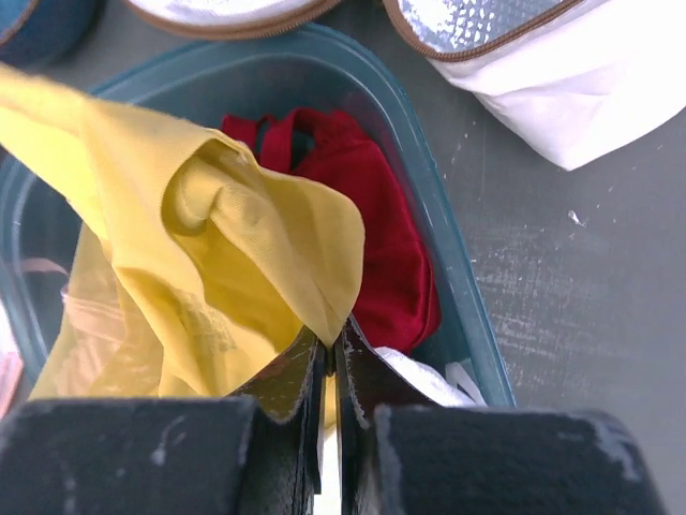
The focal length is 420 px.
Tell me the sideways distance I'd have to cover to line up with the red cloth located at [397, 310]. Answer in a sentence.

The sideways correction needed to align the end effector with the red cloth located at [397, 310] is 3.0 cm to the right.

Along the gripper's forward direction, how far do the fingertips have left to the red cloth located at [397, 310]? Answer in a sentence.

Moving straight along its axis, the tool tip reaches the level of the red cloth located at [397, 310] after 3.3 cm.

